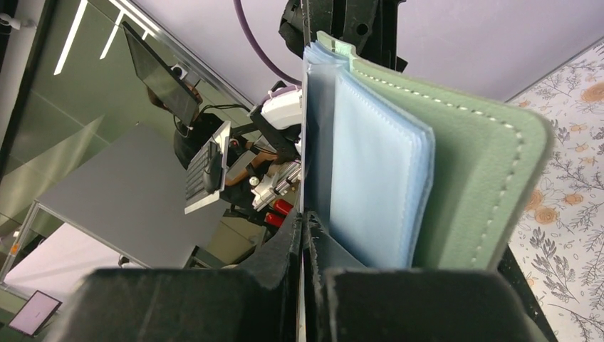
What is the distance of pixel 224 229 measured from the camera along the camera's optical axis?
3191mm

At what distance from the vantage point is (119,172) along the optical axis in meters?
2.182

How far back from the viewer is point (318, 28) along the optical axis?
0.709ft

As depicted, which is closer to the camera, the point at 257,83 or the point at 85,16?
the point at 257,83

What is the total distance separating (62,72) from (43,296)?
1850 mm

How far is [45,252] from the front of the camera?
260.2cm

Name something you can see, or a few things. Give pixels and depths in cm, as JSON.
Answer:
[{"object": "light blue pockets", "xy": [377, 164], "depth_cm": 8.3}]

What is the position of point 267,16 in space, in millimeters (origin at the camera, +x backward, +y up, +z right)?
(-682, 353, -83)

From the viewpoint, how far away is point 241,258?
3.189 meters

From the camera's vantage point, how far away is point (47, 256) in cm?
259.3

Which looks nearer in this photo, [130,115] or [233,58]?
[233,58]

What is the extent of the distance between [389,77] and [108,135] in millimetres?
3421

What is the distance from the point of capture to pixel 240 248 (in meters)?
3.231

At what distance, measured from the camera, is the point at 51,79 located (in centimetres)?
261.8

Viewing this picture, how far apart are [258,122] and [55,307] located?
2.965 m

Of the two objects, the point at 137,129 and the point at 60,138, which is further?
the point at 60,138

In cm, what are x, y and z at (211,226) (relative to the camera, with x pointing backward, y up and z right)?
(-244.1, -40.9, -74.4)

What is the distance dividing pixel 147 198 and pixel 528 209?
2293mm
